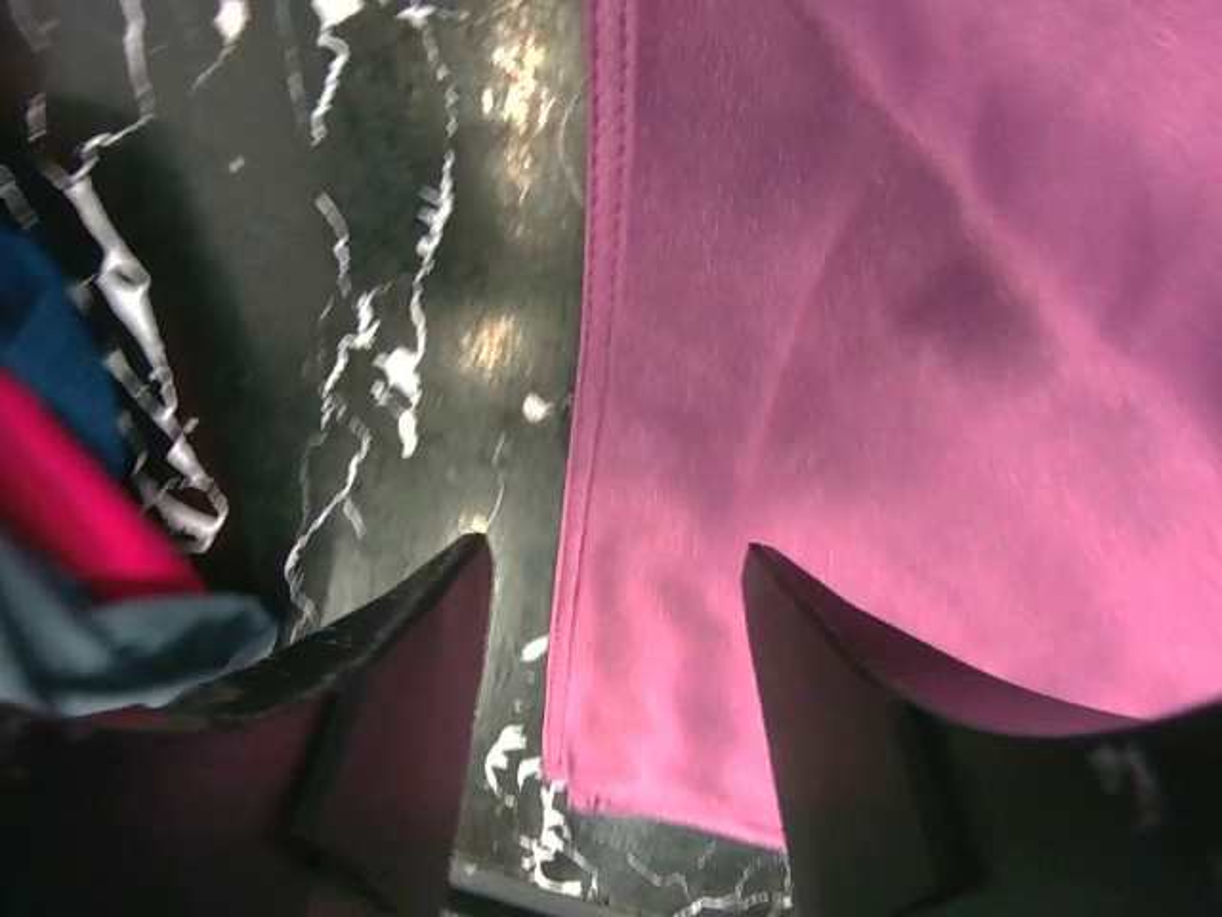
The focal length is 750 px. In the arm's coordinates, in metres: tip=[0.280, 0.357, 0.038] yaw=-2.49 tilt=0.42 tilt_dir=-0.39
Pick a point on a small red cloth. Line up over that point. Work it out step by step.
Small red cloth: at (65, 511)
Spot straight below the gripper: (635, 499)
Gap right in the picture ~ -0.136 m
Gap up in the picture ~ -0.005 m
Picture right, in the arm's axes = (cos(yaw), sin(yaw)) = (cos(-2.49), sin(-2.49)) = (-0.795, -0.606)
Picture up, in the arm's axes = (-sin(yaw), cos(yaw)) = (0.606, -0.795)
Move = gap right * picture right + gap up * picture up = -0.136 * (-0.795, -0.606) + (-0.005) * (0.606, -0.795) = (0.105, 0.086) m
New position = tip + move = (0.280, 0.357) + (0.105, 0.086) = (0.385, 0.443) m
Distance to move = sqrt(0.105**2 + 0.086**2) = 0.136 m
Lined up to begin with (within 0.02 m)? 0.136 >= 0.02, so no
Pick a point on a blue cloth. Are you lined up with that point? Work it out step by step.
Blue cloth: at (79, 658)
Spot straight below the gripper: (635, 499)
Gap right in the picture ~ -0.130 m
Gap up in the picture ~ -0.037 m
Picture right, in the arm's axes = (cos(yaw), sin(yaw)) = (cos(-2.49), sin(-2.49)) = (-0.795, -0.606)
Picture up, in the arm's axes = (-sin(yaw), cos(yaw)) = (0.606, -0.795)
Move = gap right * picture right + gap up * picture up = -0.130 * (-0.795, -0.606) + (-0.037) * (0.606, -0.795) = (0.081, 0.108) m
New position = tip + move = (0.280, 0.357) + (0.081, 0.108) = (0.361, 0.465) m
Distance to move = sqrt(0.081**2 + 0.108**2) = 0.135 m
Lined up (within 0.02 m)? 0.135 >= 0.02, so no
